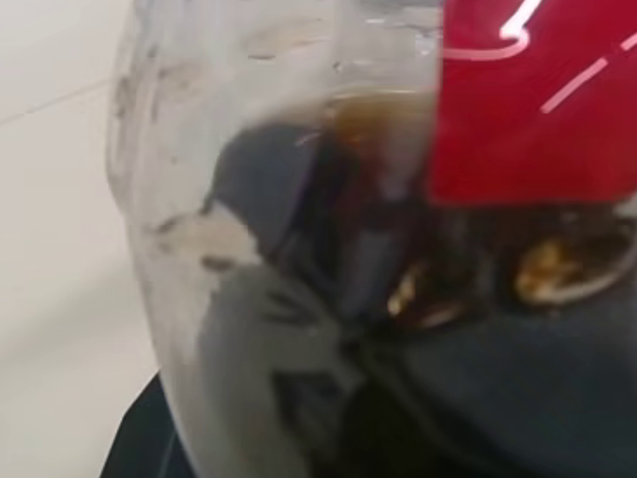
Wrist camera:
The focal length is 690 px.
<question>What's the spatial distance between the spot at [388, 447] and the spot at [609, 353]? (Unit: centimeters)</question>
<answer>approximately 3.5cm</answer>
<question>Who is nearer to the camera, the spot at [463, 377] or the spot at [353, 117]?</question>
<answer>the spot at [463, 377]</answer>
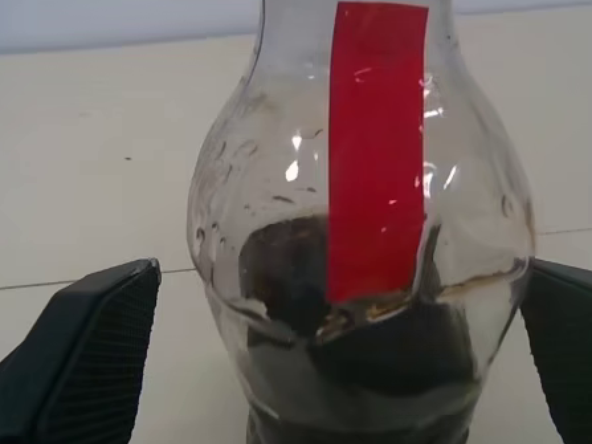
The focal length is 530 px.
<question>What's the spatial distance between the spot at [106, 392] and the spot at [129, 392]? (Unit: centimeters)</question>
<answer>approximately 0.9cm</answer>
